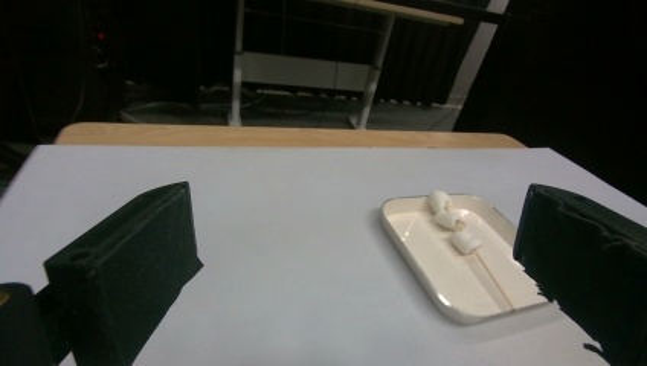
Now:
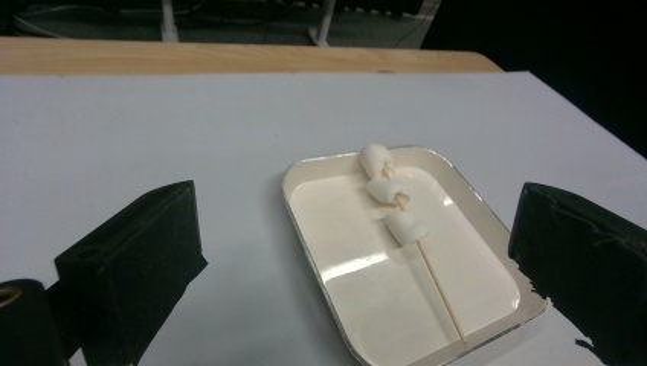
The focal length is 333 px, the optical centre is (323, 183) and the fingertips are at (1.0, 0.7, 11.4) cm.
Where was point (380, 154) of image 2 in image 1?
[442, 197]
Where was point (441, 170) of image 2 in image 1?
[485, 210]
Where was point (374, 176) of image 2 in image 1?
[439, 210]
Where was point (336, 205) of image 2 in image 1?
[415, 229]
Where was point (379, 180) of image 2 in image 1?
[443, 213]
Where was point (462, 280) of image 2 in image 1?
[508, 278]
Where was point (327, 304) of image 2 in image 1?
[423, 284]
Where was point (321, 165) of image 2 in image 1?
[403, 202]
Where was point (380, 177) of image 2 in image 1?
[444, 211]
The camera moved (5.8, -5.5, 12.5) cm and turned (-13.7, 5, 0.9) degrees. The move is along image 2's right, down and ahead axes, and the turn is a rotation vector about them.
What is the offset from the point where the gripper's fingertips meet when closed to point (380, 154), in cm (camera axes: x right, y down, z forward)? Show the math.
Same point in image 1: (442, 197)
Lens distortion: small
Without the rotation = (442, 197) rotated by (13.7, -5, -0.9) degrees = (412, 116)
Disparity in y = 116 - 154 = -38 px
Pixels from centre = 116 - 183 = -67 px
Depth = (focal length · move down - pixels from centre · move ahead) / disparity = (333 · (-5.5) - (-67) · 12.5) / (-38) = (-1831.5 - (-837.5)) / (-38) = -994 / (-38) = 26.2 cm
Right of the camera = (x - centre x) · depth / focal length = (380 - 323) · 26.2 / 333 = 4.5 cm
Down from the camera = (y - centre y) · depth / focal length = (154 - 183) · 26.2 / 333 = -2.3 cm
Offset = (right, down, depth) - fingertips = (4.5, -2.3, 26.2) - (1.0, 0.7, 11.4) = (3.5, -3.0, 14.8) cm
Would the fingertips close on that exact spot? no
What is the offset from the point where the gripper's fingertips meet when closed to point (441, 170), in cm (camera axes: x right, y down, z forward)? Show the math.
Same point in image 1: (485, 210)
Lens distortion: small
Without the rotation = (485, 210) rotated by (13.7, -5, -0.9) degrees = (452, 128)
Disparity in y = 128 - 170 = -42 px
Pixels from centre = 128 - 183 = -55 px
Depth = (focal length · move down - pixels from centre · move ahead) / disparity = (333 · (-5.5) - (-55) · 12.5) / (-42) = (-1831.5 - (-687.5)) / (-42) = -1144 / (-42) = 27.2 cm
Right of the camera = (x - centre x) · depth / focal length = (441 - 323) · 27.2 / 333 = 9.6 cm
Down from the camera = (y - centre y) · depth / focal length = (170 - 183) · 27.2 / 333 = -1.1 cm
Offset = (right, down, depth) - fingertips = (9.6, -1.1, 27.2) - (1.0, 0.7, 11.4) = (8.6, -1.8, 15.8) cm
Would the fingertips close on that exact spot? no
